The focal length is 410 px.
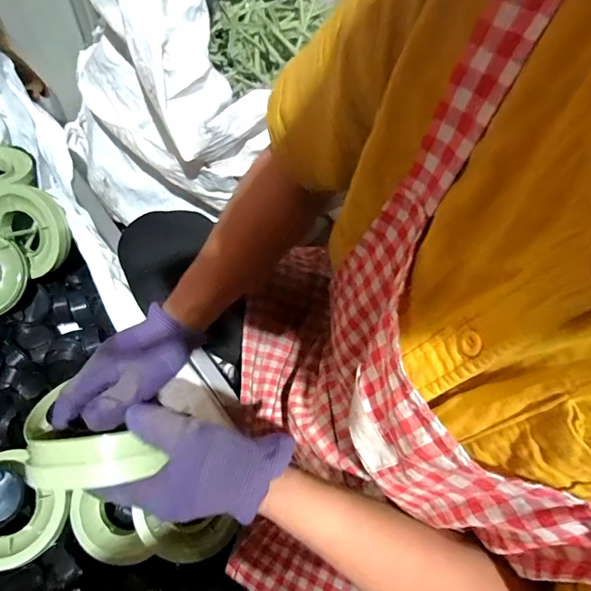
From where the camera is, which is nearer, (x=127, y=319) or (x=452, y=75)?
(x=452, y=75)

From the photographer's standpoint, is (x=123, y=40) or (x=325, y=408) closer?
(x=325, y=408)

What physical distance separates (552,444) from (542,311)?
5.2 cm

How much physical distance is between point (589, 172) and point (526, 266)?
40 mm

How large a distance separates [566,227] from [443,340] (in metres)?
0.080

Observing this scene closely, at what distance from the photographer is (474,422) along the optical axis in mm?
205

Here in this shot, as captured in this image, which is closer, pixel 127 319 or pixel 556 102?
pixel 556 102

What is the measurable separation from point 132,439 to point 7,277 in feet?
1.512

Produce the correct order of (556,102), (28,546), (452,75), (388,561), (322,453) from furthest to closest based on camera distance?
1. (28,546)
2. (322,453)
3. (388,561)
4. (452,75)
5. (556,102)

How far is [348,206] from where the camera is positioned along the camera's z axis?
28.4cm

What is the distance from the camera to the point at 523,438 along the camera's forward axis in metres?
0.185

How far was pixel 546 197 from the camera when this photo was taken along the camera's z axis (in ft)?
0.576

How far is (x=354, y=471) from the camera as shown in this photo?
355mm

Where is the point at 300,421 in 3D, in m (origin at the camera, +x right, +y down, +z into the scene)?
(0.003, 0.124, 0.386)

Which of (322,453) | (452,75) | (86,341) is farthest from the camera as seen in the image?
(86,341)

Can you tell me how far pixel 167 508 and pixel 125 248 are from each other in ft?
1.033

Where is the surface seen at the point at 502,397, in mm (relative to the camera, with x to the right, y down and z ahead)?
(92, 48, 195)

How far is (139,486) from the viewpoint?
26.2 cm

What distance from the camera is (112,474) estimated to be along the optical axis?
258 mm

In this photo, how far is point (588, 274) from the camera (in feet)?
0.515

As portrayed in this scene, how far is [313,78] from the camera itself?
29.9cm

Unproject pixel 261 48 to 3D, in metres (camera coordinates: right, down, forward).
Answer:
(-0.058, -0.360, 0.642)

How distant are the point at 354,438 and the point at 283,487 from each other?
2.26 inches
